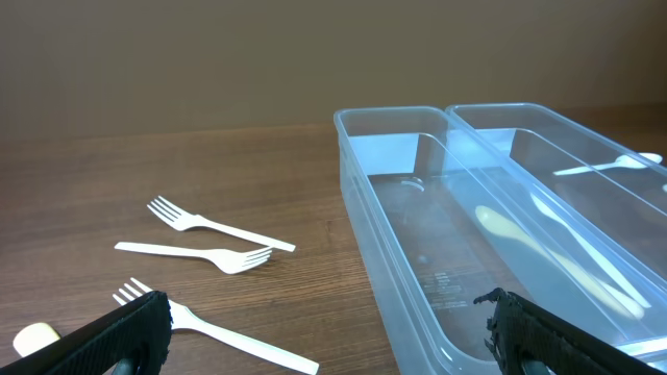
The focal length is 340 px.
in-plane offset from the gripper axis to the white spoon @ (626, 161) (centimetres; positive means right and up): (+27.7, -4.5)
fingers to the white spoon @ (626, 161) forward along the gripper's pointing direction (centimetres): 22.6
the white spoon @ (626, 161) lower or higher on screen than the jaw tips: higher
